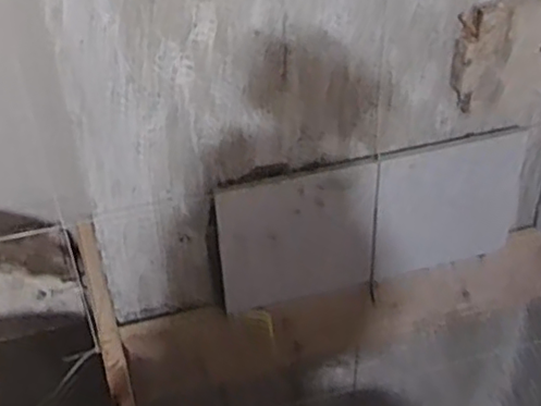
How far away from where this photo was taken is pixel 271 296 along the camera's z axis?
0.680 meters

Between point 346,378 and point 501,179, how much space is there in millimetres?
319

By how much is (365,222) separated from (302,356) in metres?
0.193

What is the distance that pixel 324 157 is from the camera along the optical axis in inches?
24.95

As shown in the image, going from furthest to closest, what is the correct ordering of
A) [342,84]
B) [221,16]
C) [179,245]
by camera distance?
1. [179,245]
2. [342,84]
3. [221,16]

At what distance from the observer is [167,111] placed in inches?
22.11

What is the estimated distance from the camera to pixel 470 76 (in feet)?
1.969

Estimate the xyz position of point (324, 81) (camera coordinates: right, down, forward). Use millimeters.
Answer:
(46, -103, 585)

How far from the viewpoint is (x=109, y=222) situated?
61.5 cm

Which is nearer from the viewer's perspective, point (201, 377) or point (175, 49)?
point (175, 49)

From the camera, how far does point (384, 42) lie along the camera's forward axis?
577 millimetres

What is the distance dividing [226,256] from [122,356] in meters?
0.140

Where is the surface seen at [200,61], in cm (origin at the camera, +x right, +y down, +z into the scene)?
(-5.5, -11.1, 54.2)

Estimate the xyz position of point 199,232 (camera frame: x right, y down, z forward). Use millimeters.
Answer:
(-65, 27, 643)

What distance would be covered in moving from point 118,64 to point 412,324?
453 millimetres

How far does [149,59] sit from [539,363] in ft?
1.987

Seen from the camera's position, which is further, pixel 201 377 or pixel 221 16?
pixel 201 377

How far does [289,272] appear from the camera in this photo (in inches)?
26.23

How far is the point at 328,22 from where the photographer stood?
0.553 m

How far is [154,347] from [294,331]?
0.145 meters

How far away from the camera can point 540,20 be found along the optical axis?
59.1 centimetres

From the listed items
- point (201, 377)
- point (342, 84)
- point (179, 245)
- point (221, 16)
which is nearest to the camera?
point (221, 16)
